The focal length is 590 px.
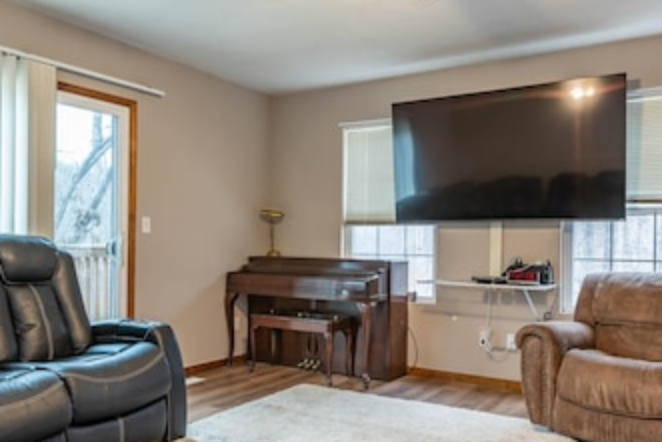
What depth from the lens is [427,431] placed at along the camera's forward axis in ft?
10.8

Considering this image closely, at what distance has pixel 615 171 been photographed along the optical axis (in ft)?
12.8

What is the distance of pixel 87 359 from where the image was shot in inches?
111

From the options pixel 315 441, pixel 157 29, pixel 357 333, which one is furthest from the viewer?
pixel 357 333

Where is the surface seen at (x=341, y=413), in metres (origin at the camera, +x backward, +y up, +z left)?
(-3.62, -1.19, -0.06)

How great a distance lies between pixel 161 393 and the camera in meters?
2.93

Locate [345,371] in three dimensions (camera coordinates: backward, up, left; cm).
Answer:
(-481, -124, -11)

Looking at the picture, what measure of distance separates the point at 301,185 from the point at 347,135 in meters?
0.64

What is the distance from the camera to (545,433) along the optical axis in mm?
3252

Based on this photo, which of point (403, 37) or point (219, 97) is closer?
point (403, 37)

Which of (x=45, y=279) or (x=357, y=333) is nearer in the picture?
(x=45, y=279)

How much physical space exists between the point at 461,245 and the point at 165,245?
2.32 m

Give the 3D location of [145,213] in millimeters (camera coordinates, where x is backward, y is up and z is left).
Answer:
(-4409, 55, 1387)

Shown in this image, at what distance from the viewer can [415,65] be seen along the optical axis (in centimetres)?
471

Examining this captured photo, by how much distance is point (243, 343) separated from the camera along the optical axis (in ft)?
17.5

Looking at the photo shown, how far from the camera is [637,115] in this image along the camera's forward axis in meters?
4.05

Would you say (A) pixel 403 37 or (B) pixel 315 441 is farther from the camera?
(A) pixel 403 37

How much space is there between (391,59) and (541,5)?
4.30 ft

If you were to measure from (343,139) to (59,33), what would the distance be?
2433mm

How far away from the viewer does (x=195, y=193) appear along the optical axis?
4864mm

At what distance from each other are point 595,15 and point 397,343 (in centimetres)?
270

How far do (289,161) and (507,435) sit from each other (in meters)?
3.27

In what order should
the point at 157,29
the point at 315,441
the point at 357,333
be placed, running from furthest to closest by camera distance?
the point at 357,333 → the point at 157,29 → the point at 315,441
